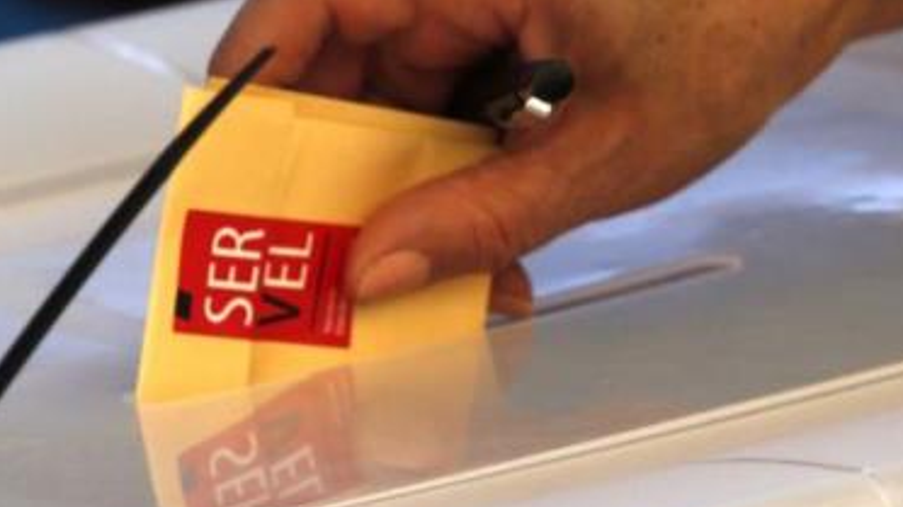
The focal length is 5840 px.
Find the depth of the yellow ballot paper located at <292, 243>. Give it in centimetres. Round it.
about 147 cm

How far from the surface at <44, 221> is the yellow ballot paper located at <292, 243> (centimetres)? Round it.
about 18 cm

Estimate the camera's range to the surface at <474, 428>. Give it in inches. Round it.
about 57 in

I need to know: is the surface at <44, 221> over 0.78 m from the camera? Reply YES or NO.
YES

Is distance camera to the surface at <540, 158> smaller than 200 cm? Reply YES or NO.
YES

